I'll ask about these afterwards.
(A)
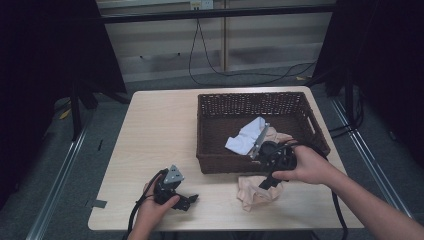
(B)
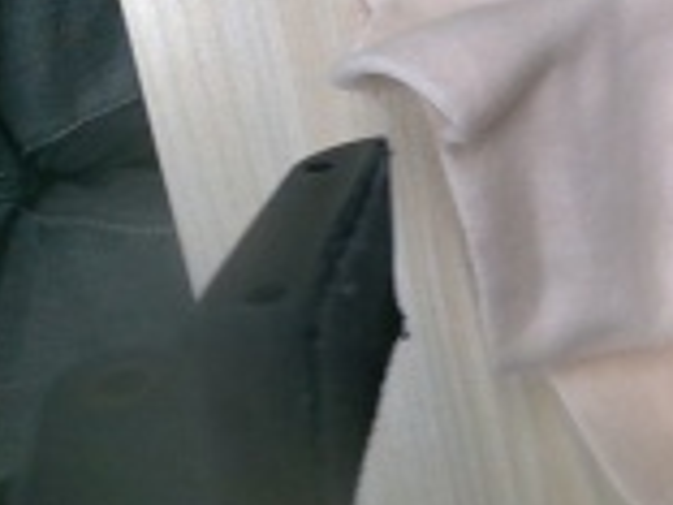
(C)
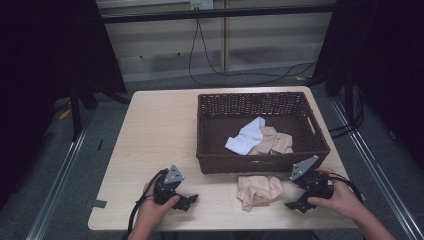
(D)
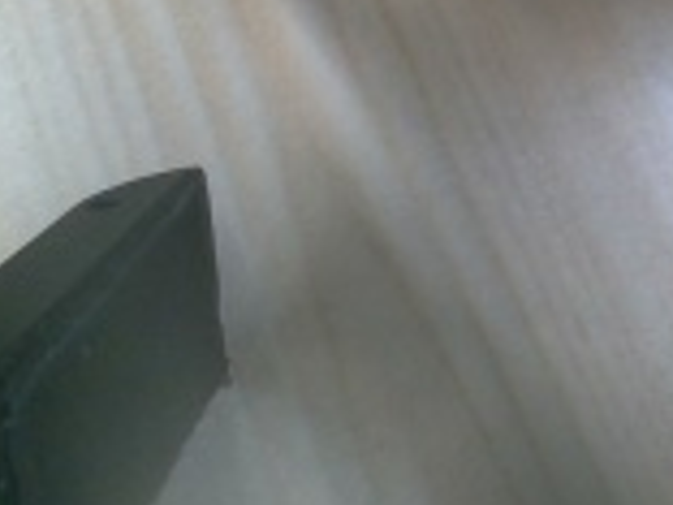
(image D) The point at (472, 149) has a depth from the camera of 10.4 cm.
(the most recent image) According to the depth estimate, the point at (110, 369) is 7.7 cm from the camera.
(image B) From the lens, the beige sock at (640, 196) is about 16.7 cm away.
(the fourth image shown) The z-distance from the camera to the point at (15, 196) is 11.9 cm.
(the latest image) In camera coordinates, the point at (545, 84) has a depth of 10.1 cm.
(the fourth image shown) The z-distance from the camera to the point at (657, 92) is 9.8 cm.
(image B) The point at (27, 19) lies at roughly 34.0 cm from the camera.
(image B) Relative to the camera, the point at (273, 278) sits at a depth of 8.1 cm.
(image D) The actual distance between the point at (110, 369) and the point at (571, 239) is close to 4.9 cm.
